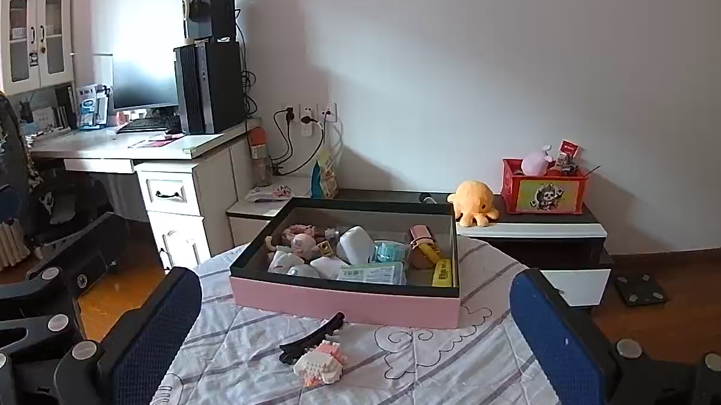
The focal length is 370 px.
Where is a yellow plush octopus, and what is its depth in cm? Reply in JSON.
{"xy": [471, 201], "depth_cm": 129.7}
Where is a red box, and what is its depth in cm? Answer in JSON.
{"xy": [547, 193], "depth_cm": 130.3}
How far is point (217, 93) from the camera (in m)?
1.405
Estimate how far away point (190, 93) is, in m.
1.358
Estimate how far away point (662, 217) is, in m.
1.390
